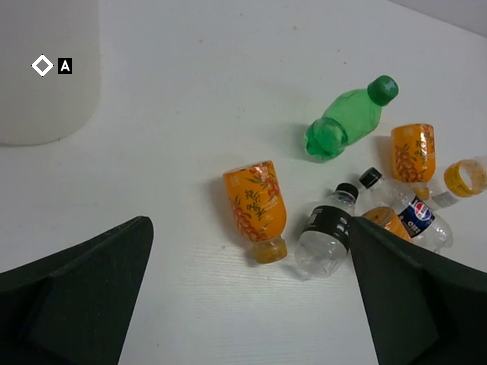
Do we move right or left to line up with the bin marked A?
left
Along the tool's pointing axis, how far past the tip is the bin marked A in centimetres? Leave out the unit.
15.5
